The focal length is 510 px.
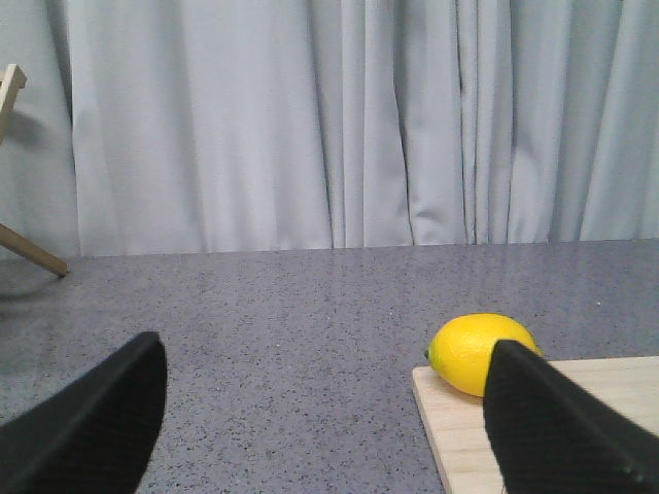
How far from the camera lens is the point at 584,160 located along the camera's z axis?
748 mm

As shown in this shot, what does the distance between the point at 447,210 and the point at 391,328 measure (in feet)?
0.841

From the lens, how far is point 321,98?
2.312ft

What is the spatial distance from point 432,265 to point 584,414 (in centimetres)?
63.0

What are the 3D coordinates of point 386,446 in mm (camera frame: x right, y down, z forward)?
(44, 171, 397)

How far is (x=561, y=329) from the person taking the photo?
1.807 ft

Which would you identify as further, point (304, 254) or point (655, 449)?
point (304, 254)

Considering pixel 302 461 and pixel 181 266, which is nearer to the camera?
pixel 302 461

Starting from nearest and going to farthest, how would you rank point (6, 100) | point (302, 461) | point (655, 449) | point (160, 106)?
point (655, 449) → point (302, 461) → point (6, 100) → point (160, 106)

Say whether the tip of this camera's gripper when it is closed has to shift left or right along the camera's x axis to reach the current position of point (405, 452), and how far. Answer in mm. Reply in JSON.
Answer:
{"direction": "right", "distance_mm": 58}

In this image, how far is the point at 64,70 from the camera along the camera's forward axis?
66.9 cm

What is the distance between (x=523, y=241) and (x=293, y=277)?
35.9 centimetres

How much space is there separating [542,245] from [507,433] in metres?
0.716

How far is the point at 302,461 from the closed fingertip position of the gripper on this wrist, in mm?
305

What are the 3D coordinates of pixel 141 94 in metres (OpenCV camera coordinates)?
(-0.247, -0.173, 0.670)

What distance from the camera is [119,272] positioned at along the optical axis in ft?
2.288

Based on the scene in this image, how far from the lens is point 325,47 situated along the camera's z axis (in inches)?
26.93

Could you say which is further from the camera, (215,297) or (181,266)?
(181,266)

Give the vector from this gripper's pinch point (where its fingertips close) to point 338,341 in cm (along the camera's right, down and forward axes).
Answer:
(0.9, 8.8, 41.8)

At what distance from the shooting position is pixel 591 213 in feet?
2.511

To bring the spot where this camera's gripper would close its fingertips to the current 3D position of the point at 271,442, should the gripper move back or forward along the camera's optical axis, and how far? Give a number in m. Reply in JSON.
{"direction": "forward", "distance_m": 0.288}

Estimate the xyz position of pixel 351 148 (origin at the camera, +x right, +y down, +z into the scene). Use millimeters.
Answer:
(30, -109, 711)

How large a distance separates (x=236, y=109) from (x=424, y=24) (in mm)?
274

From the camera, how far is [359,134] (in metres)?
0.701

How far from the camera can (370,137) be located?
696mm

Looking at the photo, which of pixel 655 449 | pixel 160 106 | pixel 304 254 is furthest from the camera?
pixel 304 254

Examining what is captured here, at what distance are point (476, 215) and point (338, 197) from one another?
20.6cm
